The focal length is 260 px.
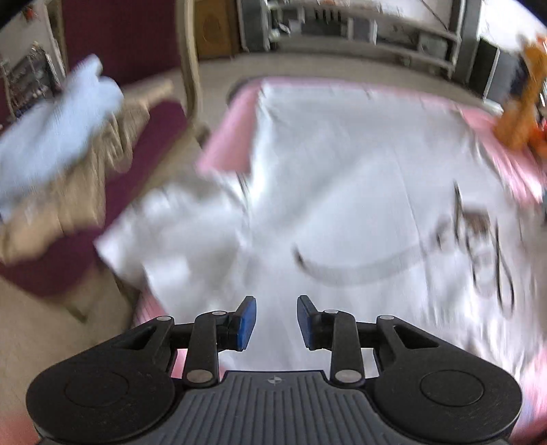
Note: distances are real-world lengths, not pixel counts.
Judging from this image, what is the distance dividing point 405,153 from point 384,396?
33.0 centimetres

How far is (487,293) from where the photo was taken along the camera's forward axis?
18.1cm

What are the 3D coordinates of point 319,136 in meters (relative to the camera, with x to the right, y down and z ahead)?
(0.059, -0.143, 0.320)

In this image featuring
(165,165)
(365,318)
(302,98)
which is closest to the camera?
(365,318)

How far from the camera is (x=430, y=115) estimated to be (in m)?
0.378

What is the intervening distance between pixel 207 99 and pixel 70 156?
1.312 m

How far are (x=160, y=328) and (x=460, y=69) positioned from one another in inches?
103.03

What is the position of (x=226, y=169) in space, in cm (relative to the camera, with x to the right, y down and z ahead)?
(-6.0, -8.7, 29.5)

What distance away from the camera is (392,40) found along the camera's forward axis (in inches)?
58.41

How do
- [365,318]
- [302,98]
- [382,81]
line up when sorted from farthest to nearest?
[382,81]
[302,98]
[365,318]

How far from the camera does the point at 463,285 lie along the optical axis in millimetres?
188

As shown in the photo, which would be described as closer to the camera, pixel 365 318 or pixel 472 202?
pixel 365 318

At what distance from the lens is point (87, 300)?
0.683 ft

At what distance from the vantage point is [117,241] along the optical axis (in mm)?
217

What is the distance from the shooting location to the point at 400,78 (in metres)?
1.400

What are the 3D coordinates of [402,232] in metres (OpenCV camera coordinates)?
(0.122, -0.010, 0.226)

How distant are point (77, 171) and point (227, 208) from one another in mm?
164

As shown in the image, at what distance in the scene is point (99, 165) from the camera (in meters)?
0.201

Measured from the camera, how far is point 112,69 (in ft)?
1.091

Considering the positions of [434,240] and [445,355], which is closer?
[445,355]

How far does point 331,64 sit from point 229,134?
66.28 inches

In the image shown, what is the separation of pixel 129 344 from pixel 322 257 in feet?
0.562
